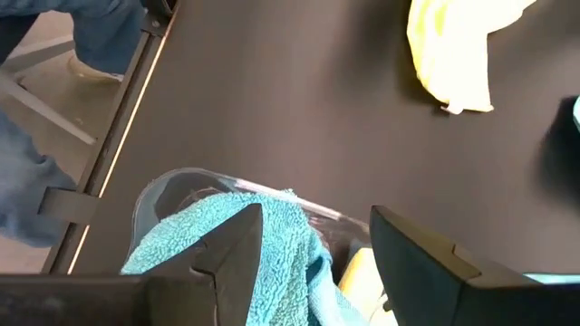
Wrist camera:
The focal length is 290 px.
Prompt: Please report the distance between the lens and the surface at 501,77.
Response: approximately 14.0 inches

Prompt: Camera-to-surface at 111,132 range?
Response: approximately 10.5 inches

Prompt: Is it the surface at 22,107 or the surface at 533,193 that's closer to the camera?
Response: the surface at 533,193

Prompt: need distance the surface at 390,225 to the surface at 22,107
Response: approximately 48.2 inches

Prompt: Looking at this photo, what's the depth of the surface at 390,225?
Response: approximately 3.5 inches

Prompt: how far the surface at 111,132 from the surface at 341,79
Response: approximately 9.2 inches

